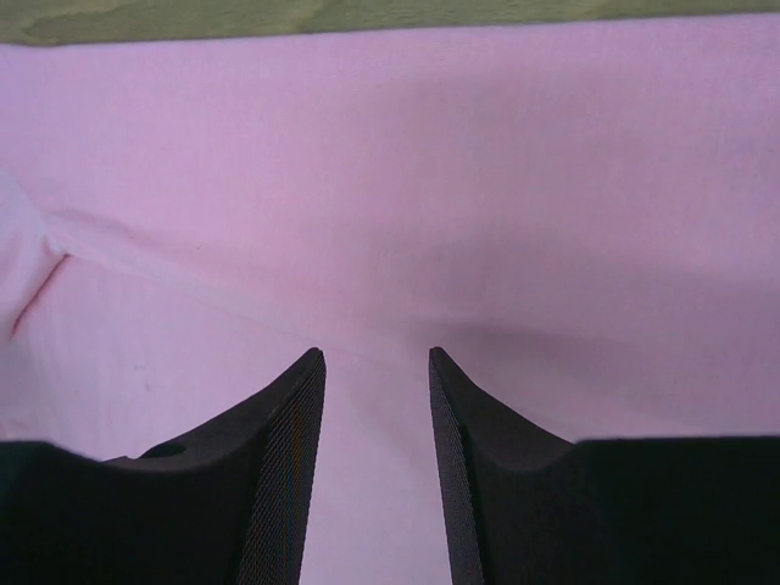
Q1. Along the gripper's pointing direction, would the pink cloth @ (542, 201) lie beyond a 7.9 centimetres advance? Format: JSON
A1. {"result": false}

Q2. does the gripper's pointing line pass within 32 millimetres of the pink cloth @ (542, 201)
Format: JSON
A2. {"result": false}

